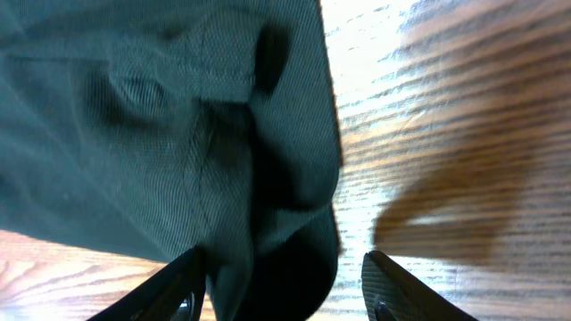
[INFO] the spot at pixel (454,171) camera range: 82 mm
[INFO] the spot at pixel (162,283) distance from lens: 67 mm
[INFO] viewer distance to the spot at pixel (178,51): 88 mm
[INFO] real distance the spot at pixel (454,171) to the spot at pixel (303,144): 45 mm
